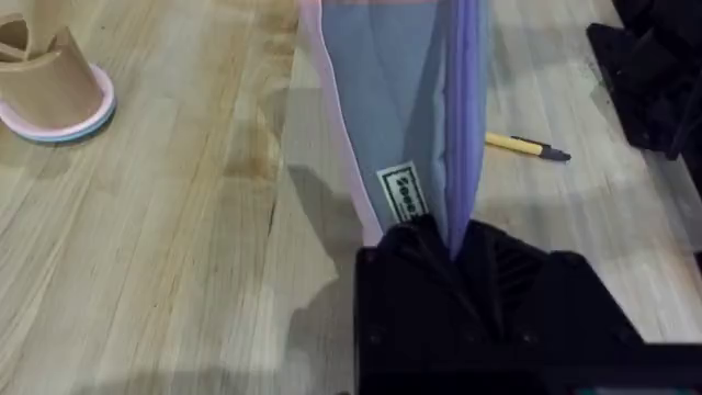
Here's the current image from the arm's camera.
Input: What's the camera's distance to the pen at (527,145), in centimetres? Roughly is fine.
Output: 40
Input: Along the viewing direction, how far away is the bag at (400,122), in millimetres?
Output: 171
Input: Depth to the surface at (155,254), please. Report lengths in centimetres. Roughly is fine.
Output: 29
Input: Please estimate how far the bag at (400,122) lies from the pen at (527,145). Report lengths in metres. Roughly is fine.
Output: 0.28
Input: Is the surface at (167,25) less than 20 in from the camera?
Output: yep
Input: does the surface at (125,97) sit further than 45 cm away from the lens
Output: nope
